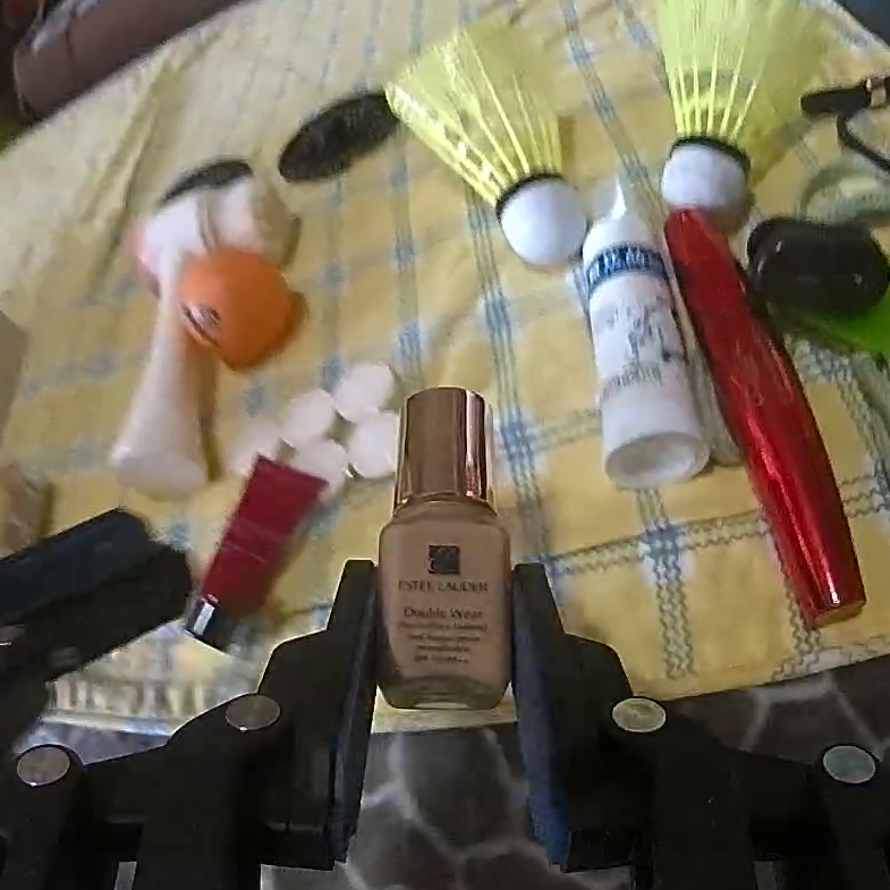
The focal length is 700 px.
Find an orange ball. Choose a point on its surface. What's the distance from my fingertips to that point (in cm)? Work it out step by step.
Where the fingertips would meet: pixel (445, 591), depth ≈ 12.9 cm
Orange ball: pixel (239, 308), depth ≈ 22.3 cm
Ahead = object depth − fingertip depth = 22.3 − 12.9 = 9.4 cm
Right of the fingertips ≈ -6.7 cm
Down from the fingertips ≈ -6.6 cm
Straight-line distance = √(ahead² + right² + down²) = √(9.4² + (-6.7)² + (-6.6)²) = 13.3 cm
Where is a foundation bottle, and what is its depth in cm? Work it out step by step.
Position in the image: (447, 559)
Edge pixels: (379, 548), (509, 548)
Apparent span = 509 − 379 = 130 px
Physical span ≈ 2.2 cm
Distance = focal length × physical span / apparent span = 700 × 2.2 / 130 = 11.8 cm
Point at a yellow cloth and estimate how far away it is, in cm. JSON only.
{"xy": [403, 268], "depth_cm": 24.3}
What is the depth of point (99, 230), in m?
0.36
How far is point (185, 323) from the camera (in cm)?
23.5
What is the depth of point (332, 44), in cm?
39.0
